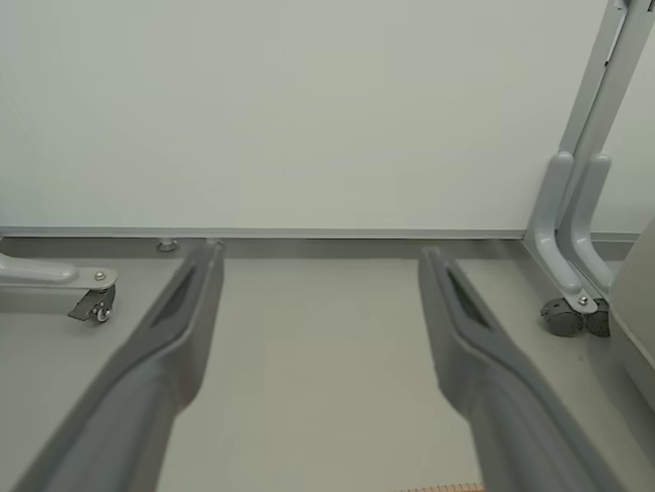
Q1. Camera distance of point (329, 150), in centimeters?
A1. Approximately 78.8 centimeters.

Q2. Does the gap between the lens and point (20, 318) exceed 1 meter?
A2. No.

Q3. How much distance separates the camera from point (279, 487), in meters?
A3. Approximately 0.575 meters.

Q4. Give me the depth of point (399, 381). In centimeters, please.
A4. Approximately 71.1 centimeters.

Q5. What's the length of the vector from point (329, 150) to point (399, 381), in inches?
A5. Approximately 14.5 inches.

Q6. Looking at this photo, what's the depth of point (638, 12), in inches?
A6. Approximately 28.3 inches.

